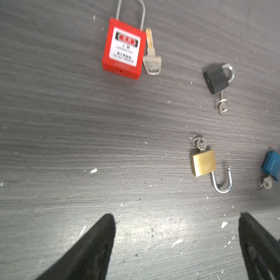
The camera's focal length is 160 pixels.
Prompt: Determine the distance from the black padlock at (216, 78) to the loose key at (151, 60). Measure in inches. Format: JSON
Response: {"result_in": 3.6}

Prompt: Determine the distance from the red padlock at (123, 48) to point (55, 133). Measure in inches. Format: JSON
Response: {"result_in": 4.1}

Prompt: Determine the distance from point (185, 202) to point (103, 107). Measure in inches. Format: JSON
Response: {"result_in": 5.9}

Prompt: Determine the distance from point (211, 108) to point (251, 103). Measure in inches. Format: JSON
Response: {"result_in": 3.2}

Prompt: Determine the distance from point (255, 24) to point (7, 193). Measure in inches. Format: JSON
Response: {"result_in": 15.3}

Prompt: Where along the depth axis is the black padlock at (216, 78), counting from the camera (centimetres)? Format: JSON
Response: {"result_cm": 19.7}

